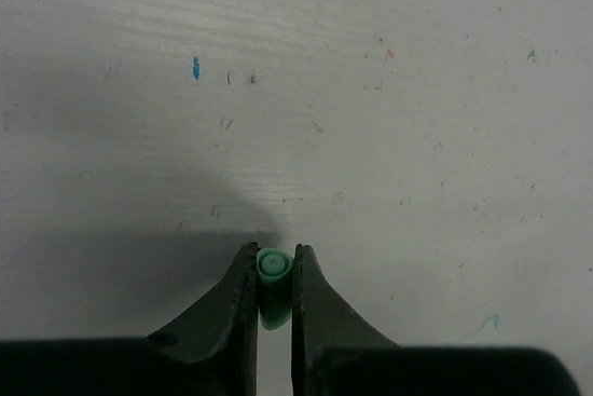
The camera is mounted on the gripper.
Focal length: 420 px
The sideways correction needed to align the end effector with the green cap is 0.2 cm to the left.
